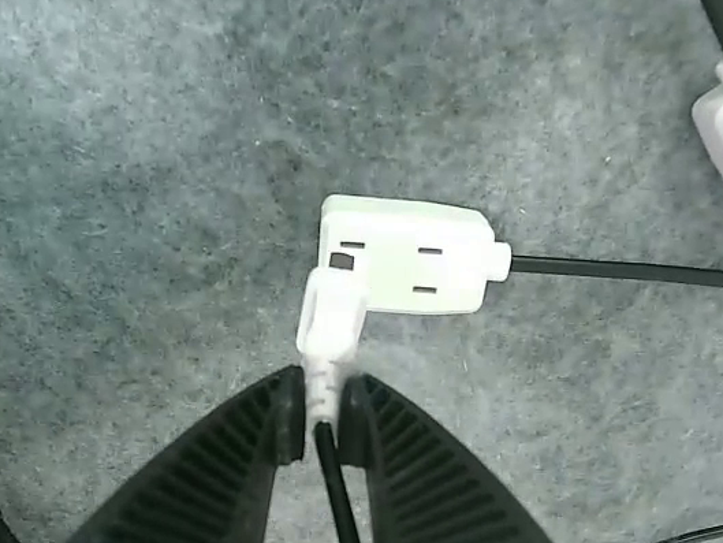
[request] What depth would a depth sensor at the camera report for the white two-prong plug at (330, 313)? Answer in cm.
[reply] 14.0 cm.
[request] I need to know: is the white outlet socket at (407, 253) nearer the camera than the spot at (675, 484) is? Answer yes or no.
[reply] Yes.
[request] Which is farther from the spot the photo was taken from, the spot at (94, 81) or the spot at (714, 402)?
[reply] The spot at (714, 402).
